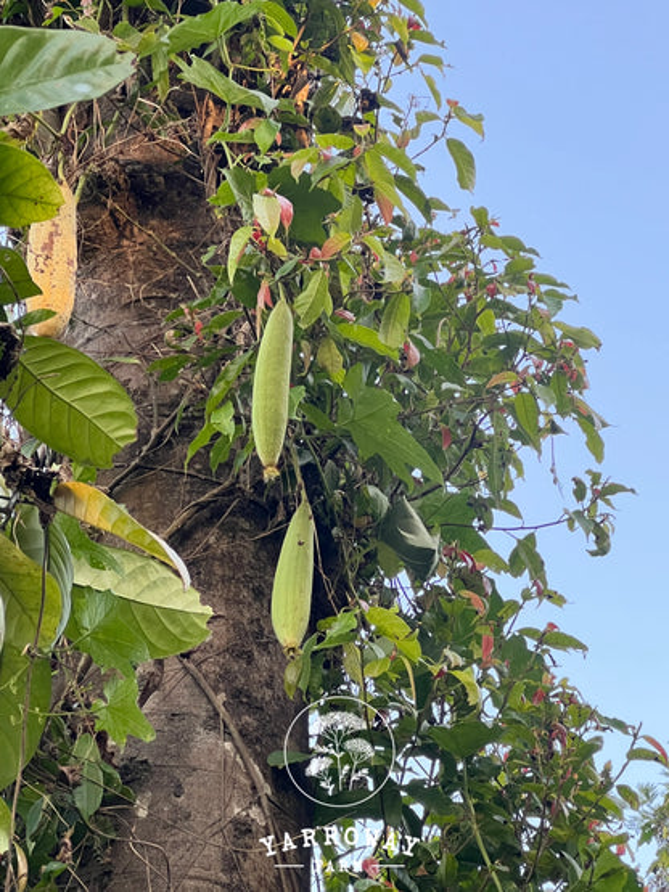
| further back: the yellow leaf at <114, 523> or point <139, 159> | point <139, 159> |
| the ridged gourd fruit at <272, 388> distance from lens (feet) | 6 |
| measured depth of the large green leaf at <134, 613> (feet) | 6 |
